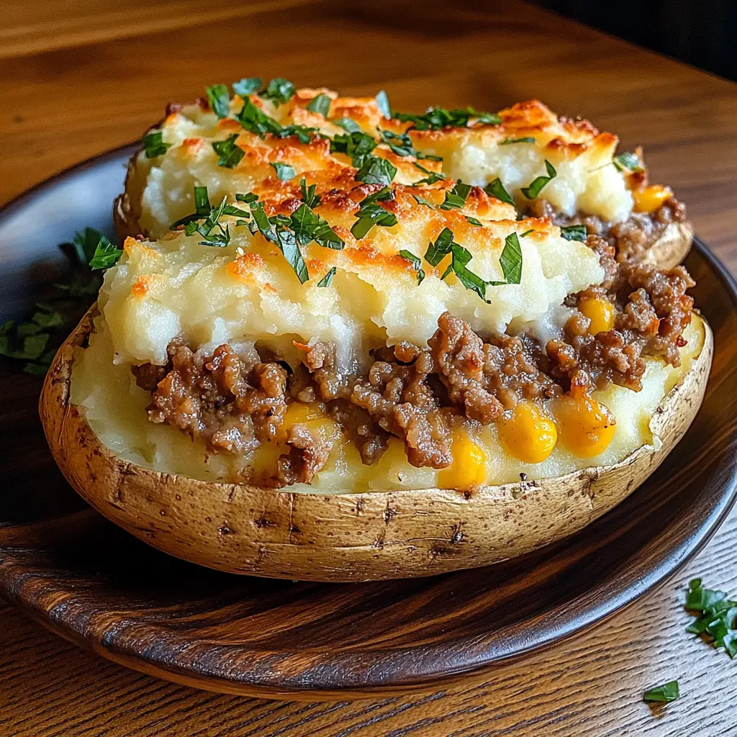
The true width of the yellow corn kernel at pixel 527,433 is 1 cm.
Relative to the camera, the yellow corn kernel at pixel 527,433 sits at a depth of 27 cm.
